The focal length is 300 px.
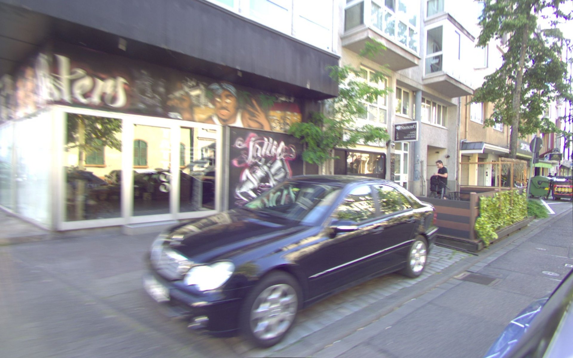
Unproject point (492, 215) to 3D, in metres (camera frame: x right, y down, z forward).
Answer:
(4.54, 0.84, 6.42)

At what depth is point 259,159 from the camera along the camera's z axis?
804cm

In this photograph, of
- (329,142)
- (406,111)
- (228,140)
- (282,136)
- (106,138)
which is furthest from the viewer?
(406,111)

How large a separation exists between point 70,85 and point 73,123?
610 centimetres

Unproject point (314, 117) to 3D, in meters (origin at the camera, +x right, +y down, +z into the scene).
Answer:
(0.99, -1.72, 9.22)

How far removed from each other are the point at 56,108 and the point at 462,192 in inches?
453

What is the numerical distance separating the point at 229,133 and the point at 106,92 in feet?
8.93

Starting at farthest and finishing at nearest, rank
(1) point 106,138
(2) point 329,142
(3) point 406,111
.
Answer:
(3) point 406,111, (1) point 106,138, (2) point 329,142

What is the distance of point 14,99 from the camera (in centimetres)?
714

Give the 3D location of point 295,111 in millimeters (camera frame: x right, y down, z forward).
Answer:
(406, -1913, 9194)

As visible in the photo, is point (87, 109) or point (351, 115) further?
point (351, 115)

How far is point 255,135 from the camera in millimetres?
7966

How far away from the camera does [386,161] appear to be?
1284 cm

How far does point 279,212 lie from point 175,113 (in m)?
3.78

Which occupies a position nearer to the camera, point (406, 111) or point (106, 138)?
point (106, 138)

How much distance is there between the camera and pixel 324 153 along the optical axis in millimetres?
9188

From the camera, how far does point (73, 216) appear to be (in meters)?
6.45

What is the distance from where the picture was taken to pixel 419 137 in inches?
578

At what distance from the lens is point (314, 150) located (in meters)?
9.01

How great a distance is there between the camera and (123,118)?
19.8 feet

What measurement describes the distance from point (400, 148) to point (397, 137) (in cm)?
300

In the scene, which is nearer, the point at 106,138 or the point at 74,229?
the point at 74,229

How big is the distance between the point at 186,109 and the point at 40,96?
8.87 ft
